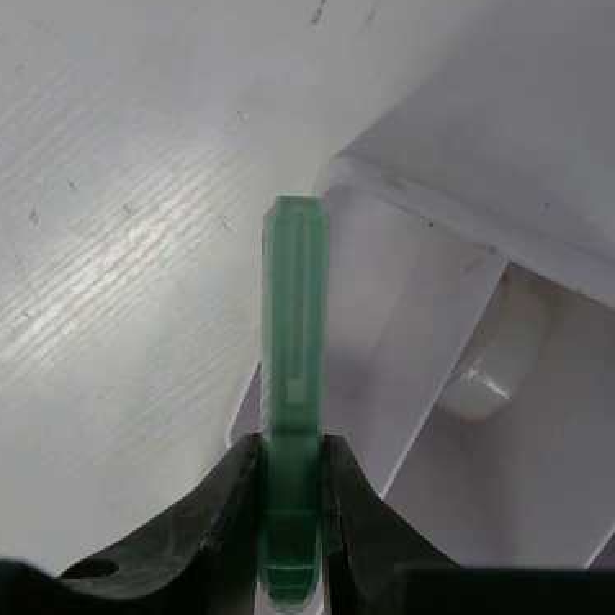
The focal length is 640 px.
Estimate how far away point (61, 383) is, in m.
0.273
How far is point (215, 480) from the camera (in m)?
0.112
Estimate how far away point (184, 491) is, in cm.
29.5
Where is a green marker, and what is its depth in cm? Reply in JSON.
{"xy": [296, 221], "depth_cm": 11.8}
